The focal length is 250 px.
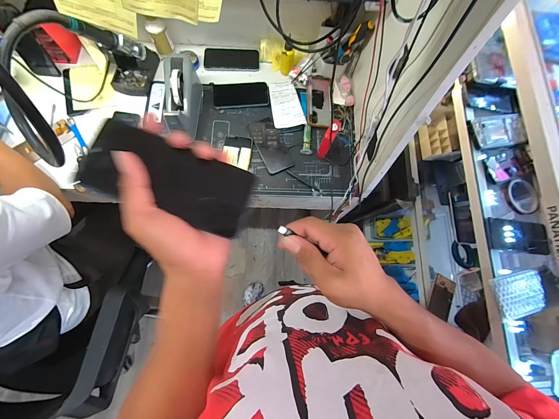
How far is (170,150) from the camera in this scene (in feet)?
0.841

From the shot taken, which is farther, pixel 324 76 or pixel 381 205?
pixel 381 205

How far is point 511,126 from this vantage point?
0.612 meters

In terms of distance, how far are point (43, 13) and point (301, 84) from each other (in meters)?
0.551

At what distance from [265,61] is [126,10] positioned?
440mm

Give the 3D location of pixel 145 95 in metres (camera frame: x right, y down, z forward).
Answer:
(-0.374, -0.317, 0.698)

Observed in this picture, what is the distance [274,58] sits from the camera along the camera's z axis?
0.727 meters

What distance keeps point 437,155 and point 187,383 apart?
3.062ft

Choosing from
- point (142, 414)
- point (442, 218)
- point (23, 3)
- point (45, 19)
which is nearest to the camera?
point (142, 414)

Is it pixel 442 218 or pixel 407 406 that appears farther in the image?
pixel 442 218

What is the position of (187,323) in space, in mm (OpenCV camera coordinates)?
(-94, 116, 255)

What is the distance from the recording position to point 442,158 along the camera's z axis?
0.881 metres

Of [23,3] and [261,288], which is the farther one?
[261,288]

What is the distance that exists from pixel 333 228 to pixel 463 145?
22.85 inches

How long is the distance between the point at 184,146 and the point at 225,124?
48.0cm

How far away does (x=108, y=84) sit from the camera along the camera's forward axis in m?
0.699

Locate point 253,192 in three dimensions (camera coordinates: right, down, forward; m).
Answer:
(-0.067, -0.046, 0.659)

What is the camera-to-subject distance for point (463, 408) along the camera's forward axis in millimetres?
172

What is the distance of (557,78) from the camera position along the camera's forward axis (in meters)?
0.638

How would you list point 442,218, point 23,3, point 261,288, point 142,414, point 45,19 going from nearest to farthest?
point 142,414, point 45,19, point 23,3, point 442,218, point 261,288

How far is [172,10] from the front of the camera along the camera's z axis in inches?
14.64

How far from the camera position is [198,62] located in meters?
0.730

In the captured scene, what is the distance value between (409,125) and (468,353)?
346 millimetres
